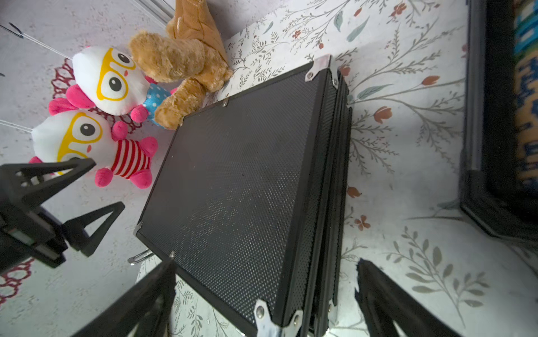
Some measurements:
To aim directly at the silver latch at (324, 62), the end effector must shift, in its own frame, up.
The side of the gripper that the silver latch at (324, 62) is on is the right.
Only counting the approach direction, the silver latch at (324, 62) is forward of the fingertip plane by 0.124 m.
